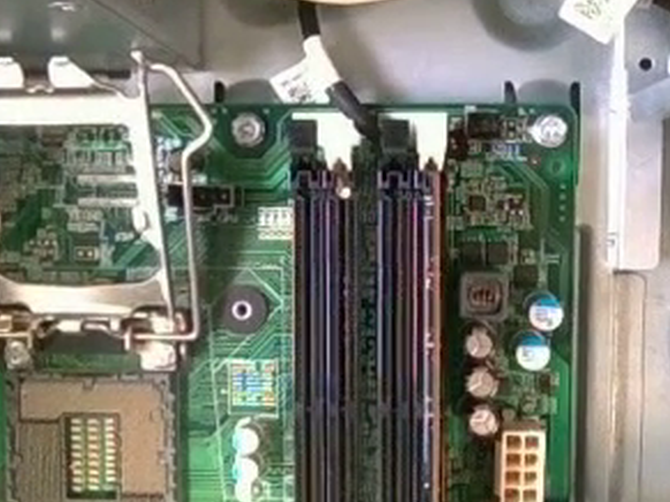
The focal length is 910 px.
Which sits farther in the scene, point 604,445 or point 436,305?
point 604,445

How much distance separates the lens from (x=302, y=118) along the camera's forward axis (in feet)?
0.67

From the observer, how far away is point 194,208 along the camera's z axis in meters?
0.22

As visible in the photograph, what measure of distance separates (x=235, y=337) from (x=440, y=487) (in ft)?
0.20

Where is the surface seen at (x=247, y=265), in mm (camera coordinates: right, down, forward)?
(-21, 4, 224)

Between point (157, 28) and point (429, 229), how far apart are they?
0.07 m

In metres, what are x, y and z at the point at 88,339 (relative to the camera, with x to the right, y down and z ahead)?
(-0.060, 0.022, 0.226)

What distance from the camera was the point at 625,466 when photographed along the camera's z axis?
234mm

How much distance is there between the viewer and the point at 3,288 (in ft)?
0.73

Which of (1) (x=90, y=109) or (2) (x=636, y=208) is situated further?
(2) (x=636, y=208)

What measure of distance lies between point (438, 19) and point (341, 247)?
0.06m

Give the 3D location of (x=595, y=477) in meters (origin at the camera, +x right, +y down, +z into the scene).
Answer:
(0.067, 0.059, 0.230)

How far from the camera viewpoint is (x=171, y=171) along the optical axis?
22.0cm

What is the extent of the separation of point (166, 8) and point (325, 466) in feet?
0.36

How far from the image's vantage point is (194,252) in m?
0.21

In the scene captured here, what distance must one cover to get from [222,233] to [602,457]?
11.2cm

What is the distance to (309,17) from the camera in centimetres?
22.1

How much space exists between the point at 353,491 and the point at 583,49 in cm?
12.3

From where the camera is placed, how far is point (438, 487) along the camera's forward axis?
0.701 feet

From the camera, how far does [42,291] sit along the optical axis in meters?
0.22

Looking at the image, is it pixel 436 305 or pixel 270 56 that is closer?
pixel 436 305
